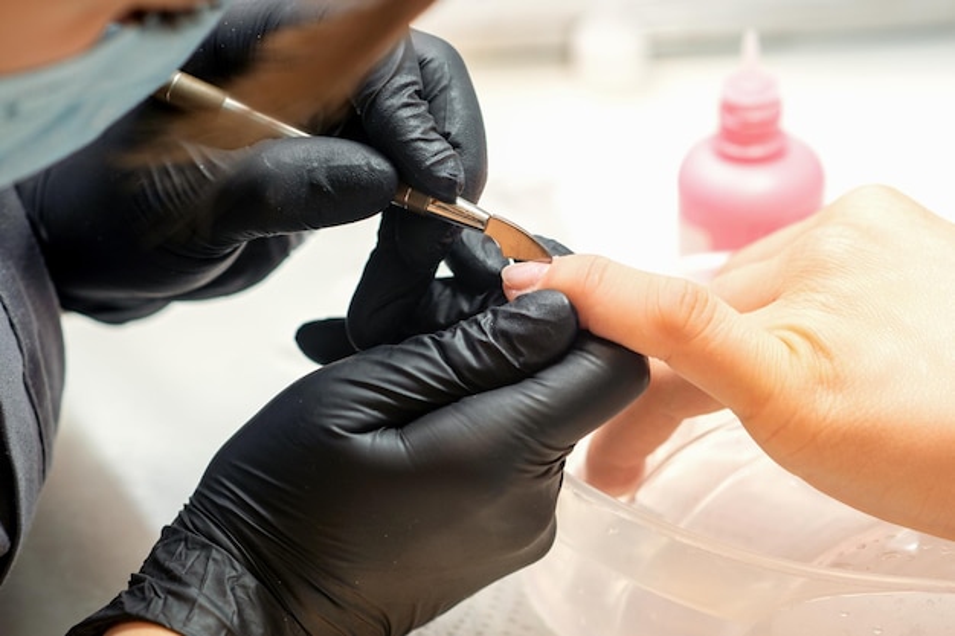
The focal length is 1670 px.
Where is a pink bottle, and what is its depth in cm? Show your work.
Pixel: (746, 168)
Opposite edges: (726, 249), (755, 35)
Size in pixels = sqrt((755 - 726)**2 + (249 - 35)**2) = 216 px
Real size ~ 8.2 cm
Depth = focal length * real size / size in pixels = 1670 * 8.2 / 216 = 63.4 cm
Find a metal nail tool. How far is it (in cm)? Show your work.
Pixel: (405, 197)
Opposite edges: (170, 81), (548, 255)
Size in pixels = sqrt((548 - 170)**2 + (255 - 81)**2) = 416 px
Real size ~ 11.4 cm
Depth = focal length * real size / size in pixels = 1670 * 11.4 / 416 = 45.8 cm
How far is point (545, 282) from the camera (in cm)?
45.4
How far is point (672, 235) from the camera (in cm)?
66.4
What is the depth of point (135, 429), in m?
0.590
